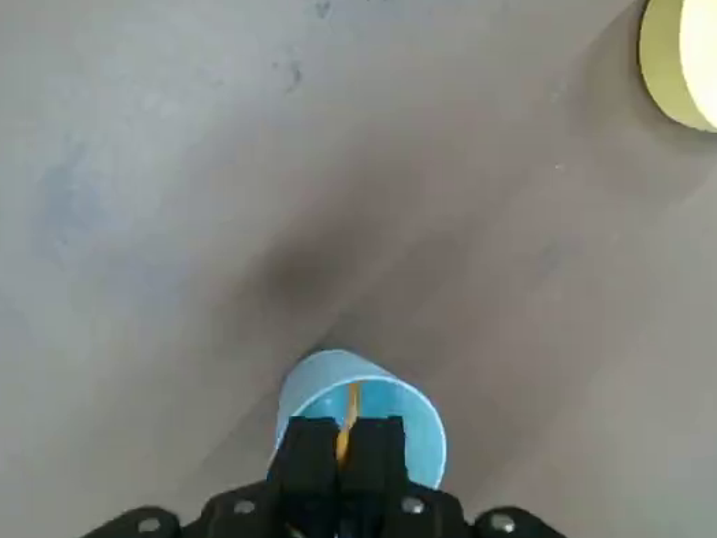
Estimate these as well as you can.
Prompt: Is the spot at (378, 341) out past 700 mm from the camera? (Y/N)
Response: N

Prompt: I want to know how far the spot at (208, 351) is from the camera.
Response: Approximately 286 mm.

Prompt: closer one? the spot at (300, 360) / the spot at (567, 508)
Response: The spot at (300, 360) is closer.

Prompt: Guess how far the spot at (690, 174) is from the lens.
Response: 325 mm or so.

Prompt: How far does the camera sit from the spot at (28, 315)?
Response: It's about 264 mm away.

